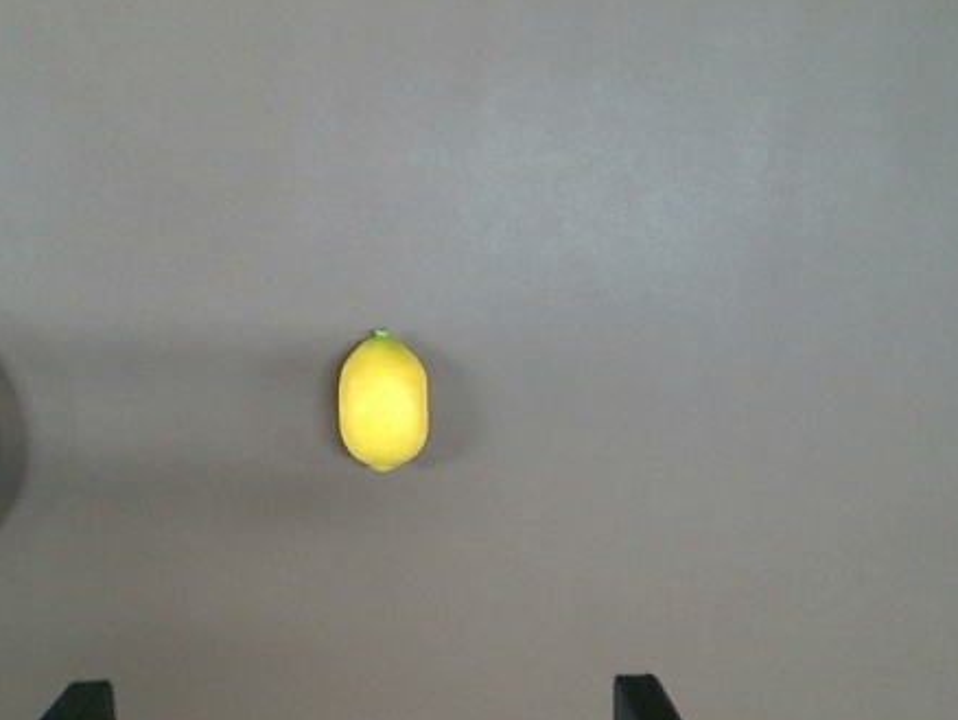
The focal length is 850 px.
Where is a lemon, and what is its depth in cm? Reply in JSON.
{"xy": [381, 375], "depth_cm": 52.7}
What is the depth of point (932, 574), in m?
0.602
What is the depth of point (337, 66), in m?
0.563
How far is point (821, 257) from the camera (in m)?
0.574
